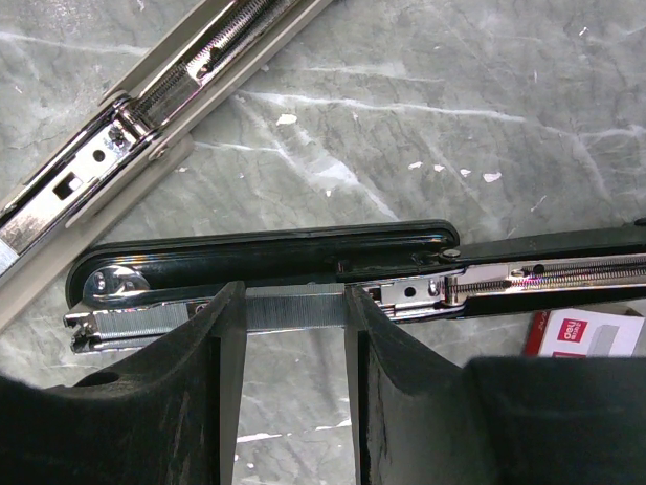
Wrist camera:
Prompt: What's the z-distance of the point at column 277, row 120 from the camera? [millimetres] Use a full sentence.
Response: The range from the camera to the point at column 277, row 120 is 171 millimetres.

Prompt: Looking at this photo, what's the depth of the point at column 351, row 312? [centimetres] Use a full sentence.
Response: The point at column 351, row 312 is at a depth of 12.6 centimetres.

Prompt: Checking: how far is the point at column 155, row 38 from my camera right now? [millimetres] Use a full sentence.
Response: The point at column 155, row 38 lies at roughly 163 millimetres from the camera.

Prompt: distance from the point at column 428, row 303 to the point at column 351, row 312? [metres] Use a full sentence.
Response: The distance from the point at column 428, row 303 to the point at column 351, row 312 is 0.045 metres.

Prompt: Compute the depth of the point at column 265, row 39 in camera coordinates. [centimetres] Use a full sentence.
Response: The point at column 265, row 39 lies at roughly 14.8 centimetres from the camera.

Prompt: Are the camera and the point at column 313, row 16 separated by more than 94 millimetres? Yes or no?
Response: Yes.

